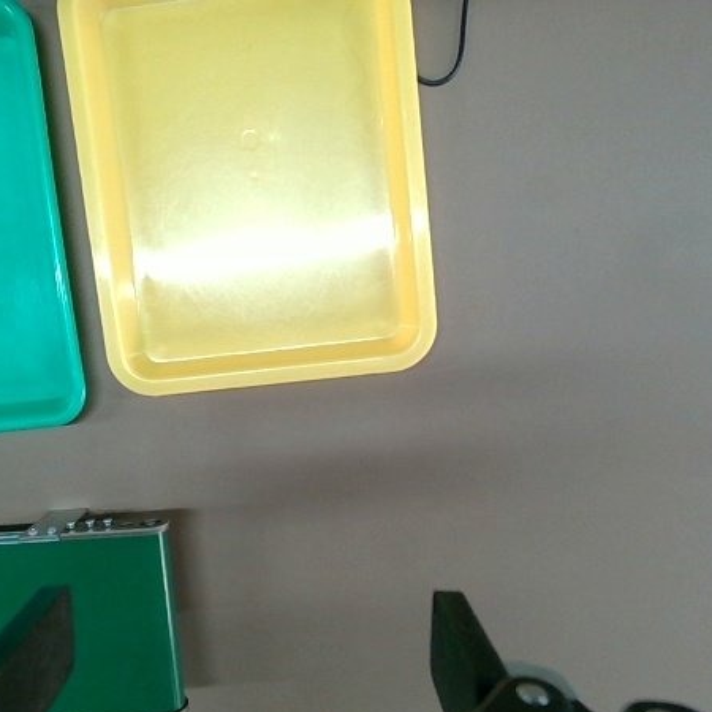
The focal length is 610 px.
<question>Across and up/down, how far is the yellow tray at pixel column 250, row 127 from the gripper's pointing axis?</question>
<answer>You'd move 24 mm to the left and 226 mm up.</answer>
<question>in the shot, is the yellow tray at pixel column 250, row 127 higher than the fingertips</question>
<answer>Yes.</answer>
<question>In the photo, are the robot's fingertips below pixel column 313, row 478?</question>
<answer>Yes.</answer>
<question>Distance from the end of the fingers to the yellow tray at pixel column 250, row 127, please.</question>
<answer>That's about 424 mm.</answer>
